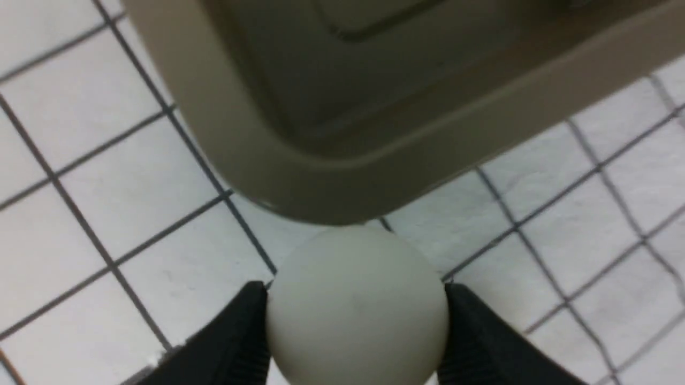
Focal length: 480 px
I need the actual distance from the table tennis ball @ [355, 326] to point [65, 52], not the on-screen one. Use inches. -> 6 inches
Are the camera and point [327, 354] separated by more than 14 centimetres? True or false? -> false
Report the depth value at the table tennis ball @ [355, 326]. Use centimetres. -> 9 centimetres
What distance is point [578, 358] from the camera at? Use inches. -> 8 inches
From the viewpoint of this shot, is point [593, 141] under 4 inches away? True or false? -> false
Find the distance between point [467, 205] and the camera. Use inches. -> 7 inches
